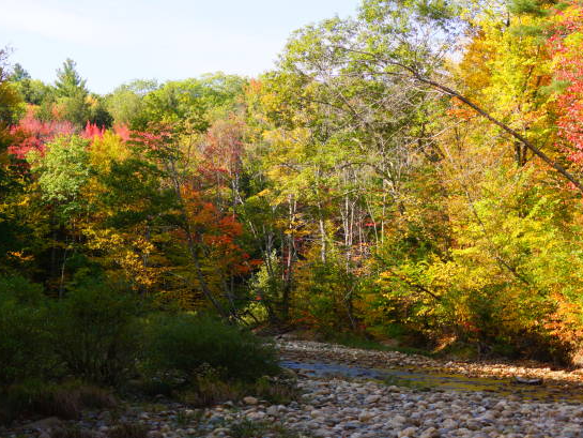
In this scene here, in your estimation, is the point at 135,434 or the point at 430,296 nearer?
the point at 135,434

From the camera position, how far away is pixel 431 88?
257 inches

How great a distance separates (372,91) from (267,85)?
6.94 m

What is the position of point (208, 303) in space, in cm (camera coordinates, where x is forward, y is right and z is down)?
(2678, -410, 416)

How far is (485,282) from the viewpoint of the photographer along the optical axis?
46.6 feet

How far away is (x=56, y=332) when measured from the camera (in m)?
6.61

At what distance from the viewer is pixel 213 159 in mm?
34358

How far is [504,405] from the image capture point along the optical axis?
7.22 m

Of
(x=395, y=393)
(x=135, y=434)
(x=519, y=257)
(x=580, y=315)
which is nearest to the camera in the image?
(x=135, y=434)

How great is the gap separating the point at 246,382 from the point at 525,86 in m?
14.5

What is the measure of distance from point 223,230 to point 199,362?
15.9 m

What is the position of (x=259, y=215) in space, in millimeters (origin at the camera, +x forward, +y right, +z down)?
(22006, -1298, -130)

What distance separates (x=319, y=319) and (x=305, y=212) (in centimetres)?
444

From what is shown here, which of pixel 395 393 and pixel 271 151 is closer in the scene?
pixel 395 393

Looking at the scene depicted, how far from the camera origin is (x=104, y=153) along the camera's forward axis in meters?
31.5

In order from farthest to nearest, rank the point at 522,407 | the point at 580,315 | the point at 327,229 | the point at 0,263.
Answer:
the point at 327,229 → the point at 0,263 → the point at 580,315 → the point at 522,407

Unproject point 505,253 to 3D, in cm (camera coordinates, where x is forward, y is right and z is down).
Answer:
(1393, 552, 88)

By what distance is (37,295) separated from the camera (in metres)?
9.24

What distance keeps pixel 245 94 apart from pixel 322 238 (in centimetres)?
2940

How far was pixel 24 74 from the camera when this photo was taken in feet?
250

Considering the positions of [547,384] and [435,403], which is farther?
[547,384]

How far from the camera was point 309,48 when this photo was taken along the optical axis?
18868 mm

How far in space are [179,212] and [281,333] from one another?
738 centimetres
